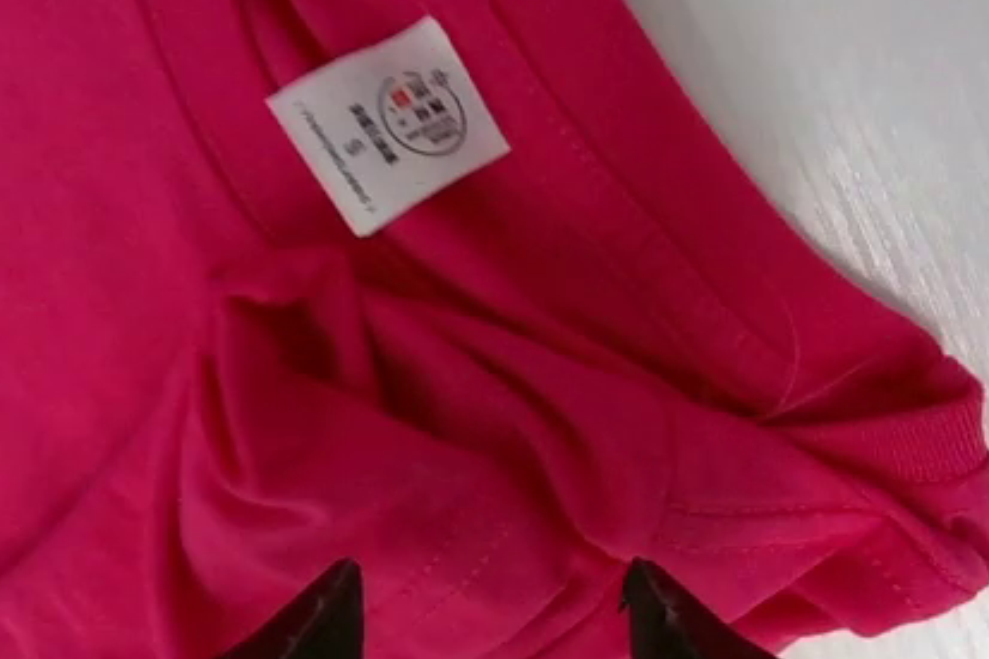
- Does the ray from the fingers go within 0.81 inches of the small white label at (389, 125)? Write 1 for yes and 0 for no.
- 0
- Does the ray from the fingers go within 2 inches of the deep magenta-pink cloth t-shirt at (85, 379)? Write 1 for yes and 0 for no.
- 0
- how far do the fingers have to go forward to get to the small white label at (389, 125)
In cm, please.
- The small white label at (389, 125) is 5.8 centimeters ahead.
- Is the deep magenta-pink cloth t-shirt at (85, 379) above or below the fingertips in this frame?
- The deep magenta-pink cloth t-shirt at (85, 379) appears above the fingertips in the frame.
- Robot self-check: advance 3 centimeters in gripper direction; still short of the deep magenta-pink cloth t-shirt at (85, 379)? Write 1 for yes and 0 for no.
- 1
